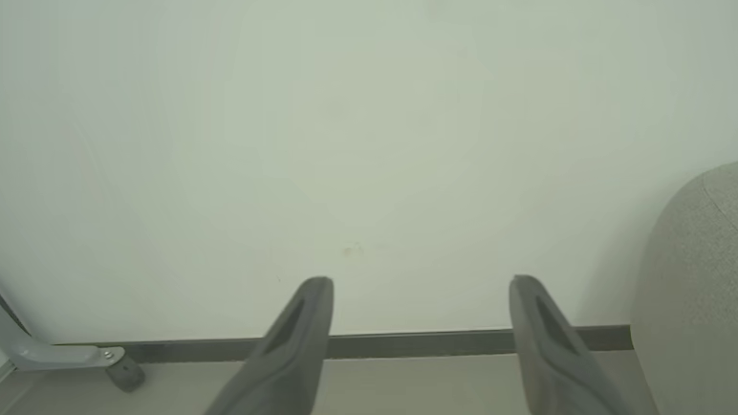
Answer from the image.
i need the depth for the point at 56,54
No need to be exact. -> 66 cm
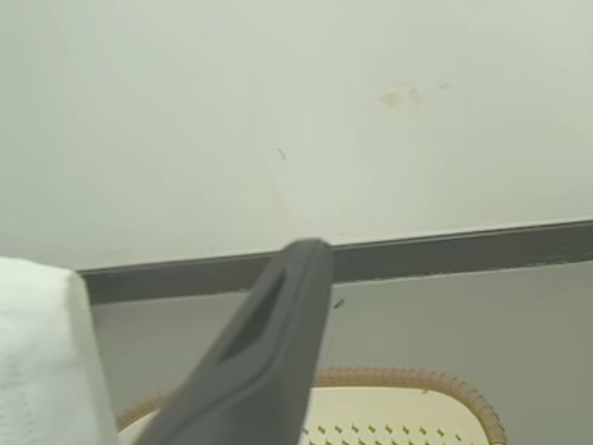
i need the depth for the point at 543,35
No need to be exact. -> 57 cm
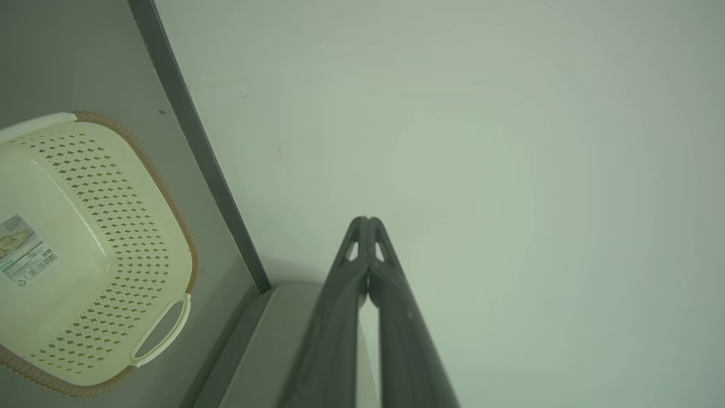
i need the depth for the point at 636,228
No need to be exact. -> 58 cm
